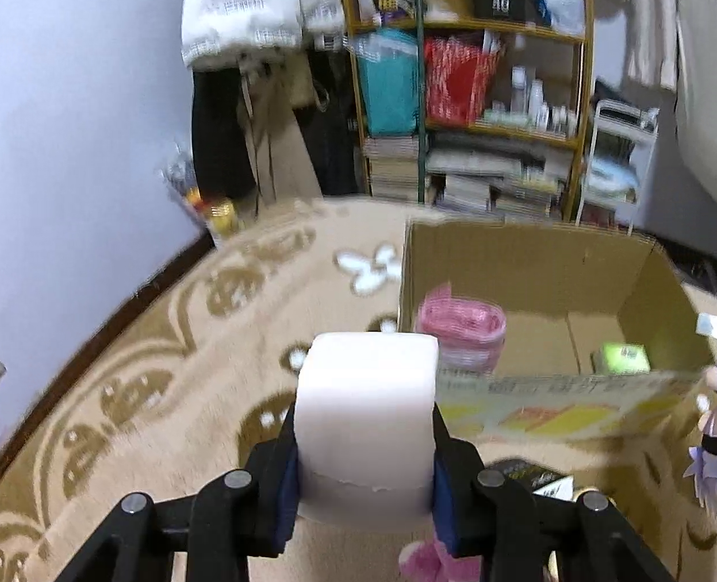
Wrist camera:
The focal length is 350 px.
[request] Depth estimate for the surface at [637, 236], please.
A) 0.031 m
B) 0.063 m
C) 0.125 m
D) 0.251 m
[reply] D
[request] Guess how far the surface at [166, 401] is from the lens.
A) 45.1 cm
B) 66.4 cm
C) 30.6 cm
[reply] C
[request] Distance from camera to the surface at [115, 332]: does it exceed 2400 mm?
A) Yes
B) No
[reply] B
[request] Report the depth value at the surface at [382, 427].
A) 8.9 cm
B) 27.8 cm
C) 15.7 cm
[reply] A
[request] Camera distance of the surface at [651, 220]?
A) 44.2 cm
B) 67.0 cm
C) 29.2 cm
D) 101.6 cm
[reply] D
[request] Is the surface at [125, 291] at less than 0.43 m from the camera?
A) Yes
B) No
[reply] B
